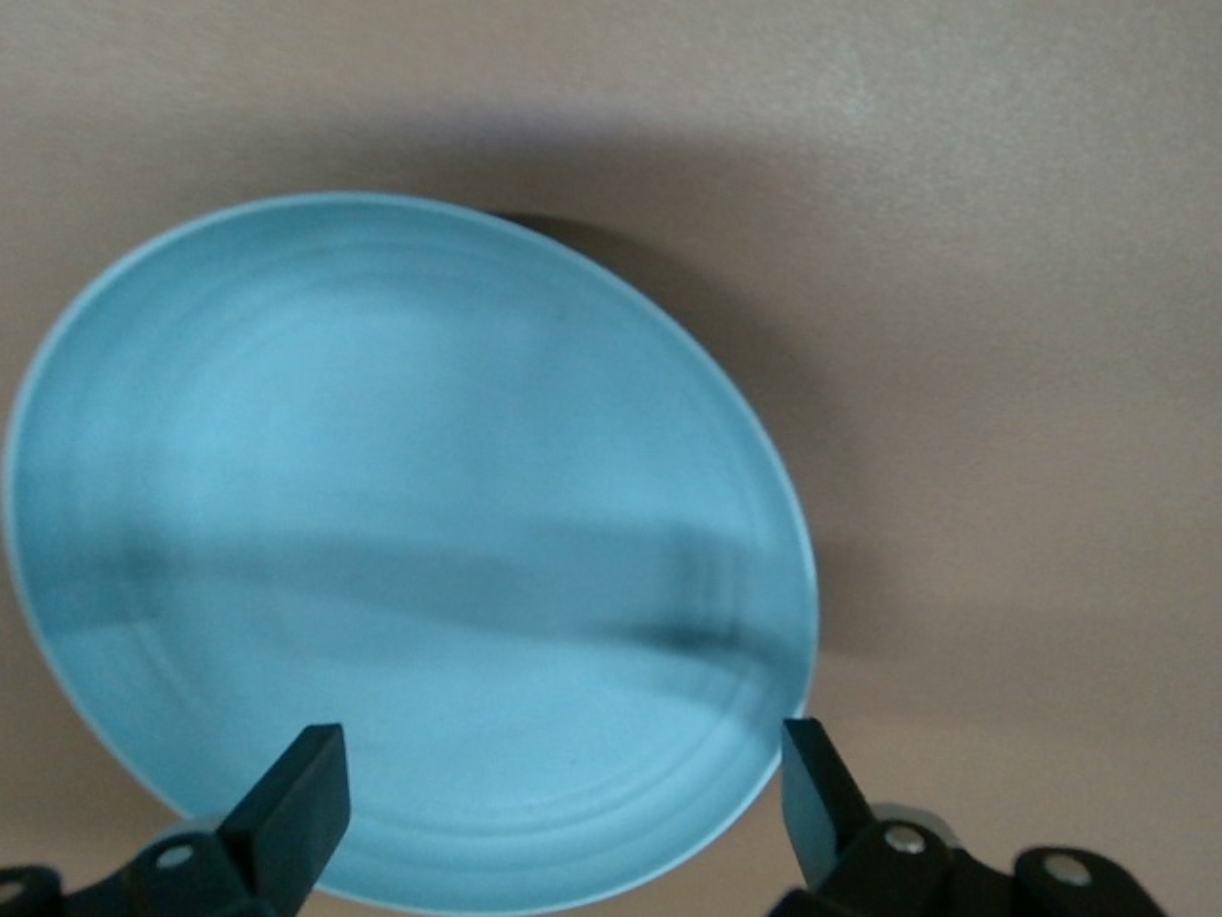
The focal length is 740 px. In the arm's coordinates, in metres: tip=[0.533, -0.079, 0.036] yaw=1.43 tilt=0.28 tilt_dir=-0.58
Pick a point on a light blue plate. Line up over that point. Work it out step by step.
Light blue plate: pixel (367, 463)
Going straight down, the gripper lands at: (588, 641)
Offset right in the image: about -0.055 m
Offset up in the image: about 0.048 m
Image right, in the arm's axes = (cos(yaw), sin(yaw)) = (cos(1.43), sin(1.43)) = (0.140, 0.990)
Image up, in the arm's axes = (-sin(yaw), cos(yaw)) = (-0.990, 0.140)
Move = offset right * image right + offset up * image up = -0.055 * (0.140, 0.990) + 0.048 * (-0.990, 0.140) = (-0.055, -0.048) m
Target = tip + move = (0.533, -0.079) + (-0.055, -0.048) = (0.478, -0.127) m
Length of the move = sqrt((-0.055)^2 + (-0.048)^2) = 0.073 m
Already lined up (within 0.02 m)? 0.073 >= 0.02, so no
